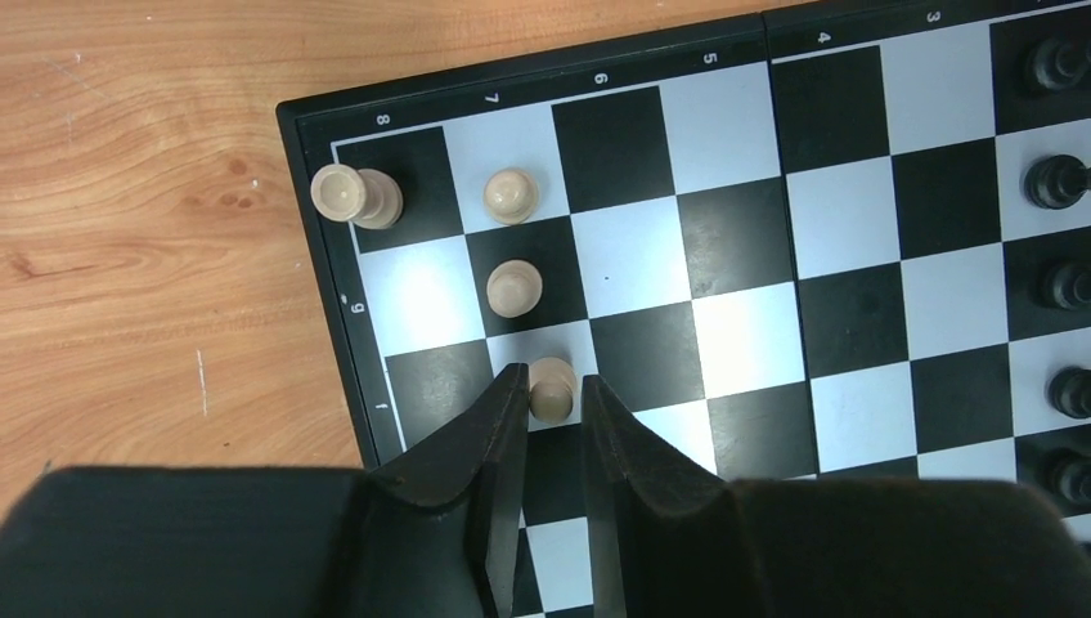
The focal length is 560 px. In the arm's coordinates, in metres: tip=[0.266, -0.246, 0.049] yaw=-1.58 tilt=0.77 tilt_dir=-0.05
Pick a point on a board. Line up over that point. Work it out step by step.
Board: at (789, 243)
Where the gripper would land: (552, 383)
Gap right in the picture: about 0.071 m
Gap up in the picture: about 0.040 m
Picture right, in the arm's axes = (cos(yaw), sin(yaw)) = (cos(-1.58), sin(-1.58)) = (-0.009, -1.000)
Picture up, in the arm's axes = (-sin(yaw), cos(yaw)) = (1.000, -0.009)
Move = gap right * picture right + gap up * picture up = 0.071 * (-0.009, -1.000) + 0.040 * (1.000, -0.009) = (0.039, -0.071) m
New position = tip + move = (0.266, -0.246) + (0.039, -0.071) = (0.305, -0.317) m
Distance to move = sqrt(0.039^2 + (-0.071)^2) = 0.081 m
Already lined up (within 0.02 m)? 0.081 >= 0.02, so no
